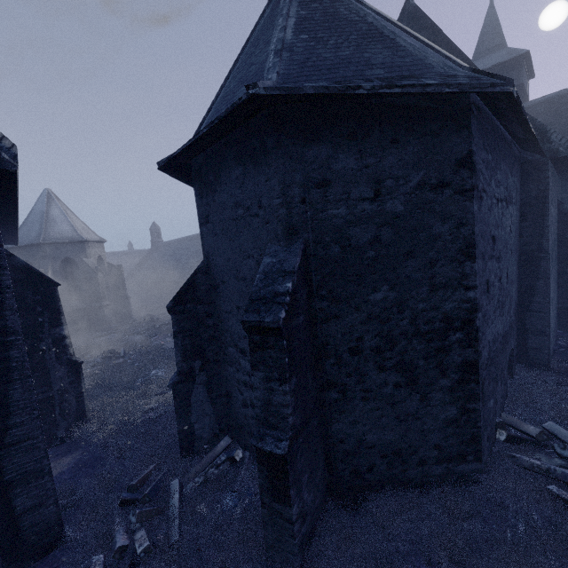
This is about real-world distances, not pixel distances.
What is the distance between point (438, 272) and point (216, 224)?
15.0 feet

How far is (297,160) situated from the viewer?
465cm

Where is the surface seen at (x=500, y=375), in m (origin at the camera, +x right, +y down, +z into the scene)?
(5.15, 2.19, 6.76)

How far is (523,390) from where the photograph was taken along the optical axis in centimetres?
792

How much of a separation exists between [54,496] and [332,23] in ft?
33.7

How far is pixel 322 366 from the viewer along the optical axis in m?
5.05

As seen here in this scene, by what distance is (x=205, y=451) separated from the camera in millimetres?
7031

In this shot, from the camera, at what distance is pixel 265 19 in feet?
21.0

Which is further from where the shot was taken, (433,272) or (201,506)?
(201,506)

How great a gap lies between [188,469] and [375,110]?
27.1 ft

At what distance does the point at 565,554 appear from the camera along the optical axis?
3.96 m

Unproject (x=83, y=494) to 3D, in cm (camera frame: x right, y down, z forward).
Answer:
(-431, 454, 611)

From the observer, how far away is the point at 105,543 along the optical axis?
4969mm

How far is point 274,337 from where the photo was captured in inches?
162

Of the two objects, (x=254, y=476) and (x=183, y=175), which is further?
(x=183, y=175)

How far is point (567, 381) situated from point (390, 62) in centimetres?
1012

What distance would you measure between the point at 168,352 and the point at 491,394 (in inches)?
540

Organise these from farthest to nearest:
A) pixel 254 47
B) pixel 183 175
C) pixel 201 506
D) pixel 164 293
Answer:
pixel 164 293 → pixel 183 175 → pixel 254 47 → pixel 201 506

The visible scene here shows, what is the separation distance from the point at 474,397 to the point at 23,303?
11.3 metres

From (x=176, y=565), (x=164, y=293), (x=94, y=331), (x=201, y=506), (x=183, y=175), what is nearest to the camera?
(x=176, y=565)

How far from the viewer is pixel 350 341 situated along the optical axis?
5.03 m

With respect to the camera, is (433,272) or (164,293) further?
(164,293)

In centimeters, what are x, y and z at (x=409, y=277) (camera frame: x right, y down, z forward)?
(220, -12, 497)
